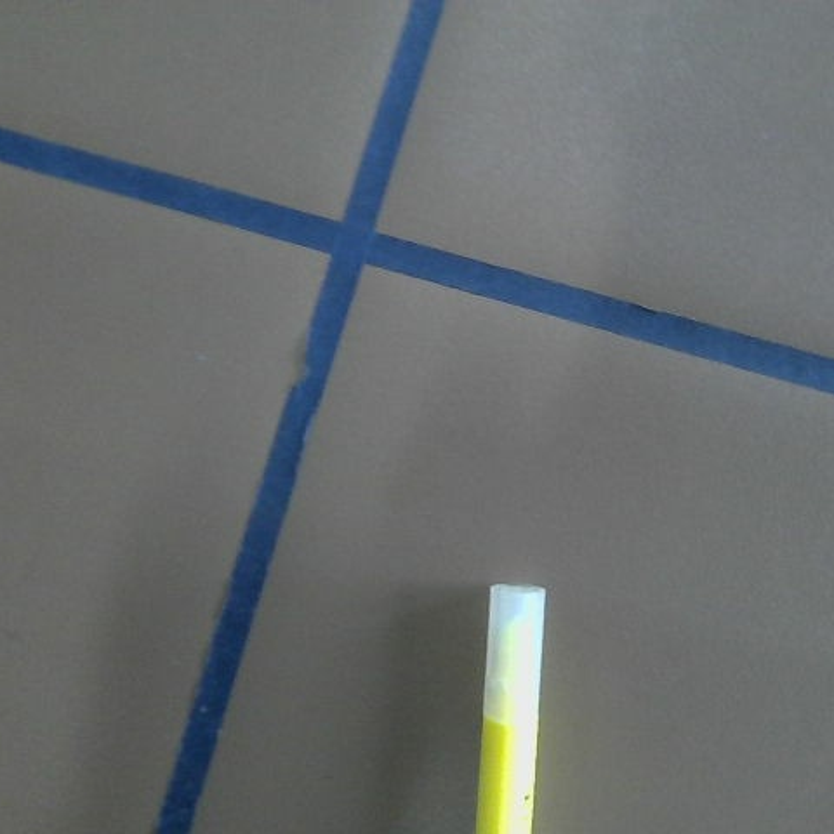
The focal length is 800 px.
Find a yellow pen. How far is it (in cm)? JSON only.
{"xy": [515, 642], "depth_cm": 22.8}
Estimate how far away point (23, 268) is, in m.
0.24
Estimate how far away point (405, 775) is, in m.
0.23
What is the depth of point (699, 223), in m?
0.24
